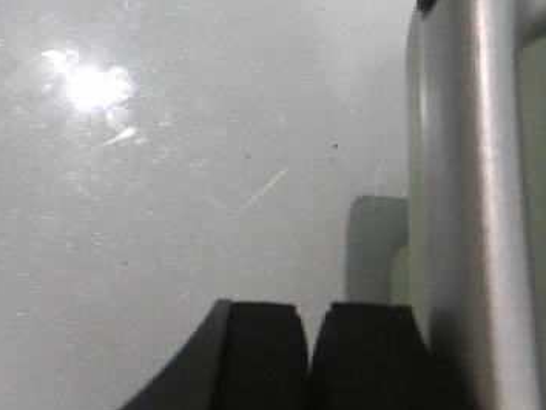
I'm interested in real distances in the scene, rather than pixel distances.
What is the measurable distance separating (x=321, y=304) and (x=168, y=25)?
154 millimetres

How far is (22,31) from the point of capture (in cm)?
35.1

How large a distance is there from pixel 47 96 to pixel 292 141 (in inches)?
4.48

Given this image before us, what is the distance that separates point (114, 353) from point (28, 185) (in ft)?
0.265

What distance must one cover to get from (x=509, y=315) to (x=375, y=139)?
280 mm

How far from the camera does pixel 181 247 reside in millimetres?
336

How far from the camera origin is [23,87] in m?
0.343

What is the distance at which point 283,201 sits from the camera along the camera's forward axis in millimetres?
355

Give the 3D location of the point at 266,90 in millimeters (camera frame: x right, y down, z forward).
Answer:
(-3, -57, 372)

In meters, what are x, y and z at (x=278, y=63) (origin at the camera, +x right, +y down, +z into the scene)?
(0.003, -0.071, 0.379)

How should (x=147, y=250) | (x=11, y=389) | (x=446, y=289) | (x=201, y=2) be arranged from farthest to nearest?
1. (x=201, y=2)
2. (x=147, y=250)
3. (x=11, y=389)
4. (x=446, y=289)

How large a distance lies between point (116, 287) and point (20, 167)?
0.066 m

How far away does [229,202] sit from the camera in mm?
349

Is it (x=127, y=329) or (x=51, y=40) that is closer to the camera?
(x=127, y=329)

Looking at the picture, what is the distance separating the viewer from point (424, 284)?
11.8cm

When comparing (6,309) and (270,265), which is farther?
(270,265)

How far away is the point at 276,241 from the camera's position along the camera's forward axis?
34.8cm

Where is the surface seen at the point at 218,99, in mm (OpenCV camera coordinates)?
(-26, -51, 364)

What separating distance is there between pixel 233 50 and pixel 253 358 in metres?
0.292

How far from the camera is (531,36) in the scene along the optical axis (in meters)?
0.129

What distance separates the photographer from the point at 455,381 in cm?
10.3

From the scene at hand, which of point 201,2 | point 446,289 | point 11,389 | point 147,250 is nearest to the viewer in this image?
point 446,289

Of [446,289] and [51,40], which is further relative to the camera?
[51,40]
